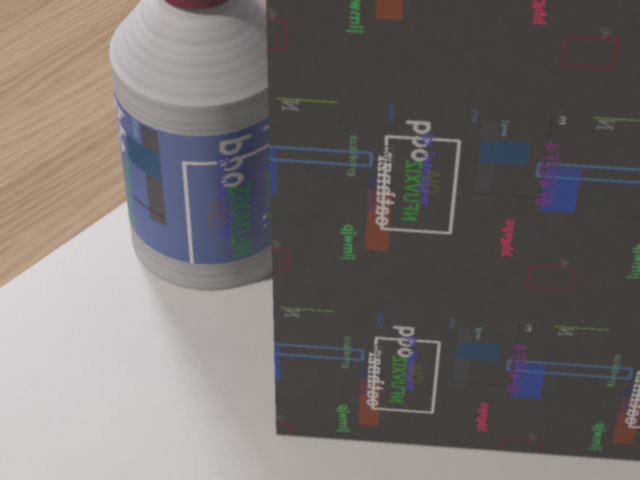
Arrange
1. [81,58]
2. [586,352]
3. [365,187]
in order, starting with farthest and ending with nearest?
[81,58] > [586,352] > [365,187]

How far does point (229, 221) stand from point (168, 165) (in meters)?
0.03

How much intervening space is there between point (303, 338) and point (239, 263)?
0.09 meters

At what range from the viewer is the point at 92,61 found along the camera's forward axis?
1.89m

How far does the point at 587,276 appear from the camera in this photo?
0.45 m

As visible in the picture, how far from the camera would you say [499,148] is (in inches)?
16.37

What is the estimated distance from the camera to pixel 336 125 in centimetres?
41.5

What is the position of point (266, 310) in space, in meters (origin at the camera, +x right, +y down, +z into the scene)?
(-0.020, 0.026, 0.560)

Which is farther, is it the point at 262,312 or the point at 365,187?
the point at 262,312

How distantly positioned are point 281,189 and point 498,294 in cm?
7.7

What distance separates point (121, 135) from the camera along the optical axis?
536 millimetres

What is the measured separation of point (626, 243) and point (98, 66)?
150.6 centimetres

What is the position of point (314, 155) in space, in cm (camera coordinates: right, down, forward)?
(-0.2, -2.4, 42.4)

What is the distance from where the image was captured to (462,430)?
0.51 meters

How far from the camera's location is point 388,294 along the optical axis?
1.518 ft

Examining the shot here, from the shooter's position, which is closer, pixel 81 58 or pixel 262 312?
pixel 262 312

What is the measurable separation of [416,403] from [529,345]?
1.89 inches

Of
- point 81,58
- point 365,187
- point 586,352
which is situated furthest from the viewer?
point 81,58

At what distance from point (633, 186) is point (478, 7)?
0.251 feet

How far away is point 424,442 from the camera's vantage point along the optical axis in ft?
1.69

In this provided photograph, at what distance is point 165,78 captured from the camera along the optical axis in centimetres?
50.1

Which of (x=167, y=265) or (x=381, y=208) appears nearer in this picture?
(x=381, y=208)

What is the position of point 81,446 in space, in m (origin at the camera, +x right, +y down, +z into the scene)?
(-0.083, 0.071, 0.516)
